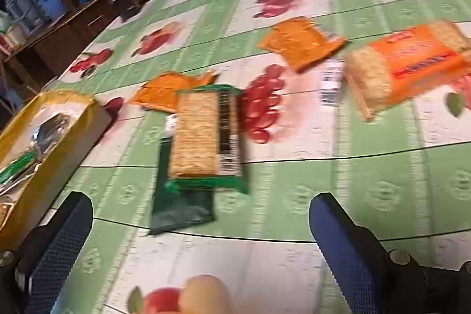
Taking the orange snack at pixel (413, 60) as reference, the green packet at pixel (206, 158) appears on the left side in the photo.
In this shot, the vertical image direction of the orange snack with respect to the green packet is up.
